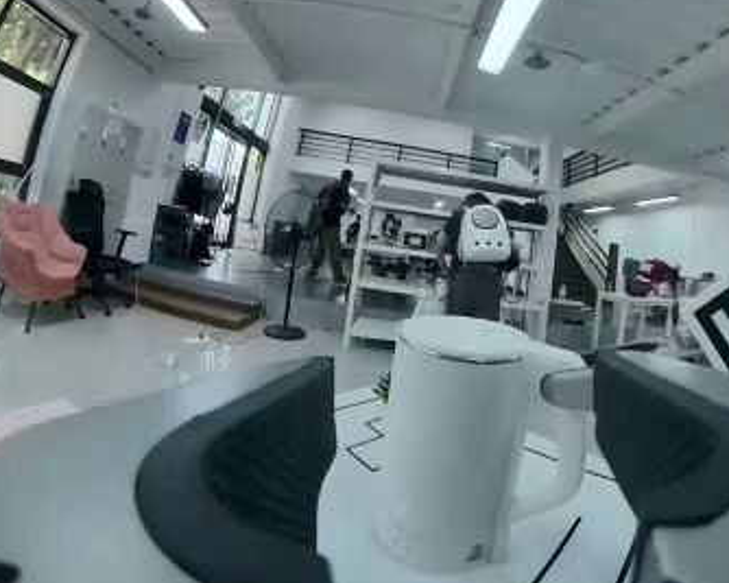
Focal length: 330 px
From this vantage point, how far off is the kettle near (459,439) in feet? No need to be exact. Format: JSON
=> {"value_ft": 1}
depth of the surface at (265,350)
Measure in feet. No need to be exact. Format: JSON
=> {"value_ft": 10}
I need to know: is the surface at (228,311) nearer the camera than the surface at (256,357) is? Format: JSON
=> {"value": false}
